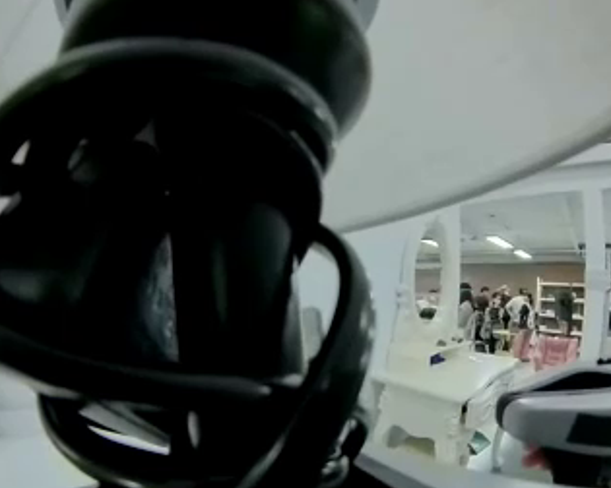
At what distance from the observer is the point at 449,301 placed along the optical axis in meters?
1.871

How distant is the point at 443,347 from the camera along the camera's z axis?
1577mm

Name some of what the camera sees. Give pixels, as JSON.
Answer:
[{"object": "black cord", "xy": [144, 310]}]

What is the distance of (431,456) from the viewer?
103.9 cm

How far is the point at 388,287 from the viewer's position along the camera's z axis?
1.453 metres

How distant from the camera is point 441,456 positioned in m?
0.971

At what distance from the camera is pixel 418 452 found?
1.111 m

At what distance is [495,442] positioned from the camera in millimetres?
1565

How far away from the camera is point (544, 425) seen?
0.383 feet

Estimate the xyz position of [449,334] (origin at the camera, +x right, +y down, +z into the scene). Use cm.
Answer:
(98.7, 58.8, 182.1)

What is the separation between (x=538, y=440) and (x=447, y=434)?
1.180 metres

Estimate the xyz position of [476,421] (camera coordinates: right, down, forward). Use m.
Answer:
(0.738, 0.722, 0.995)
